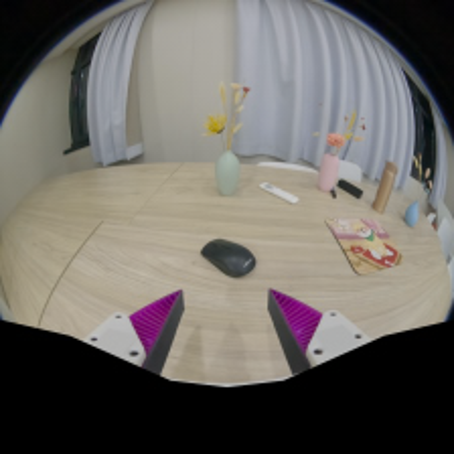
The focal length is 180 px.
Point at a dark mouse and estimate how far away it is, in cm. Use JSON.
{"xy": [232, 258], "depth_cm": 30.5}
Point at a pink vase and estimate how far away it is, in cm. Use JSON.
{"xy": [329, 173], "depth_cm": 54.5}
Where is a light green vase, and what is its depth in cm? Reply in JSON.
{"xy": [228, 167], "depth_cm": 46.6}
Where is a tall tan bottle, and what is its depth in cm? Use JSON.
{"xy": [377, 205], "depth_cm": 50.0}
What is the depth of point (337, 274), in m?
0.30
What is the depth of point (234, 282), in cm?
29.8
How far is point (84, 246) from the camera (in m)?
0.34
